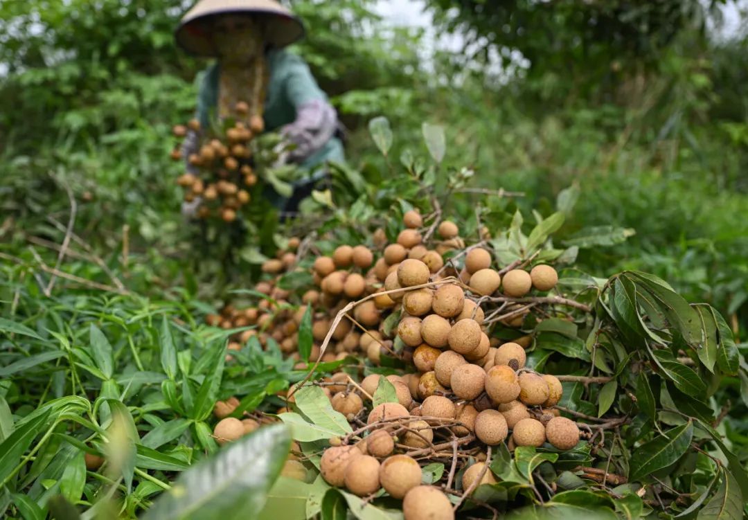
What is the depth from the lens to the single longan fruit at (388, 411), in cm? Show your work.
Edges: (367, 419), (409, 412)
Actual span parallel to the image plane: about 4.6 cm
Apparent span = sqrt((409 - 367)^2 + (419 - 412)^2) = 43 px
Focal length: about 540 px
Depth = focal length * actual span / apparent span = 540 * 4.6 / 43 = 57.8 cm
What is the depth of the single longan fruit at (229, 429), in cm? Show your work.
Edges: (213, 430), (245, 430)
Actual span parallel to the image plane: about 4.0 cm
Apparent span = 245 - 213 = 32 px
Depth = focal length * actual span / apparent span = 540 * 4.0 / 32 = 67.5 cm
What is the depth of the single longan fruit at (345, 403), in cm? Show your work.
Edges: (331, 404), (363, 404)
Actual span parallel to the image plane: about 3.9 cm
Apparent span = 363 - 331 = 32 px
Depth = focal length * actual span / apparent span = 540 * 3.9 / 32 = 65.8 cm
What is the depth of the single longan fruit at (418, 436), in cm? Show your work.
Edges: (403, 435), (433, 435)
Actual span parallel to the image plane: about 3.2 cm
Apparent span = 433 - 403 = 30 px
Depth = focal length * actual span / apparent span = 540 * 3.2 / 30 = 57.6 cm
